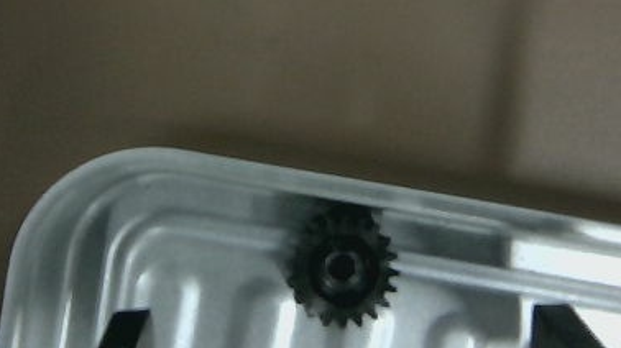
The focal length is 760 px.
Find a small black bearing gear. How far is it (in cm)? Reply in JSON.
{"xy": [339, 279], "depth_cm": 14.7}
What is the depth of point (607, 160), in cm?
15.5
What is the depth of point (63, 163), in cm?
15.7
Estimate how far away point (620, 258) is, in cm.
15.3
